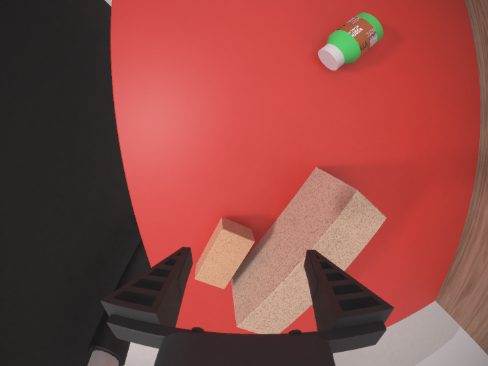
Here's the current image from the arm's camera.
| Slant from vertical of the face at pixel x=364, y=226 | 90° |
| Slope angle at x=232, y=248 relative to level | 0° |
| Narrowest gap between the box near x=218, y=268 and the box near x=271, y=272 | 10 mm |
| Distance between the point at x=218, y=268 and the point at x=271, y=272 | 71 mm |
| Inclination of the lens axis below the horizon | 72° |
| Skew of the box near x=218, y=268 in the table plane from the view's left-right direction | 62° |
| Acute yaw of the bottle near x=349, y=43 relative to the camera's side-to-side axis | 43° |
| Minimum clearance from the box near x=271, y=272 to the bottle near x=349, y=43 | 121 mm |
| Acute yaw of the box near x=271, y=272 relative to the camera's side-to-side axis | 55° |
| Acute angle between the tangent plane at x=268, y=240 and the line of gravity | 0° |
